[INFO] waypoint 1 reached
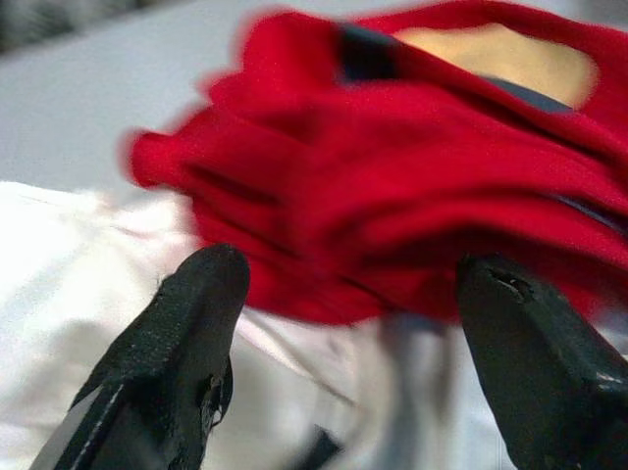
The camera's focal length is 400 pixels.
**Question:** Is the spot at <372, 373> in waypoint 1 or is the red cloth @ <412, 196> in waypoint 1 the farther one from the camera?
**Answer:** spot at <372, 373> in waypoint 1

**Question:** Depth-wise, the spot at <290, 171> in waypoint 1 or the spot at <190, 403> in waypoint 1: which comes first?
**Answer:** spot at <190, 403> in waypoint 1

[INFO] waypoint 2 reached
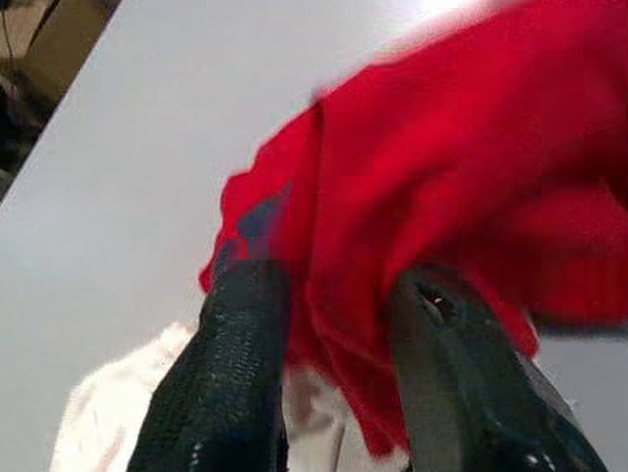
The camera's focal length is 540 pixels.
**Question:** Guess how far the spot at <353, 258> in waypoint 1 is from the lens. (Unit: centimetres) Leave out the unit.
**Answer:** 11.2

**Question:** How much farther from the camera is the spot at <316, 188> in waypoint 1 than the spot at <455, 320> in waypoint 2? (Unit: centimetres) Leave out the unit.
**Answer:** 3.0

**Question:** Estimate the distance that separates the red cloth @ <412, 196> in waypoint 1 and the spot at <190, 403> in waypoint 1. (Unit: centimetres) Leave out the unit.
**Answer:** 6.5

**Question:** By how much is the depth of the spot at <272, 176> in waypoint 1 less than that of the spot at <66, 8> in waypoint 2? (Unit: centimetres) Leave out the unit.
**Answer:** 111.5

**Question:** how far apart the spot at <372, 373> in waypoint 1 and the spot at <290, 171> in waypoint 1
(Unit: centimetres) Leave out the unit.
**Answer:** 7.4

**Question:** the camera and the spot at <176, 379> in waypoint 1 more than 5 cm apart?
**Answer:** yes

